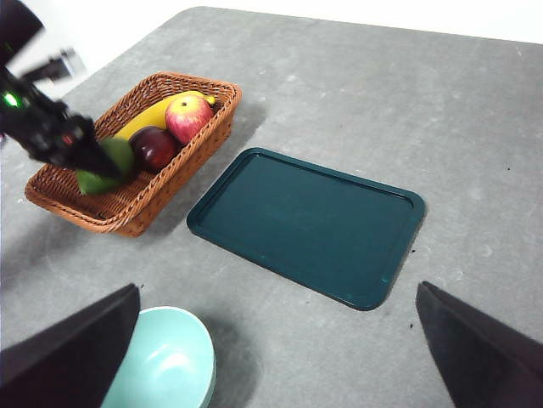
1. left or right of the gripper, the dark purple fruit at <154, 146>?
left
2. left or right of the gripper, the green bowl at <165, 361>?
left
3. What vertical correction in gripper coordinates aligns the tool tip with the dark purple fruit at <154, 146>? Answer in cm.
4.6 cm down
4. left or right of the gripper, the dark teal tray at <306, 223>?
right
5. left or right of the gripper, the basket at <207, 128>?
left
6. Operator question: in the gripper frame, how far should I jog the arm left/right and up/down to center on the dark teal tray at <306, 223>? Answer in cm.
3.4 cm right, then 11.9 cm down
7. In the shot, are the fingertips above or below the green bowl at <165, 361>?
above
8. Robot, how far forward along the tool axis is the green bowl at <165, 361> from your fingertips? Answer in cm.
20.1 cm
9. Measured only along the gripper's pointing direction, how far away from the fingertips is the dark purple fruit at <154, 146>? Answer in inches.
16.2 in
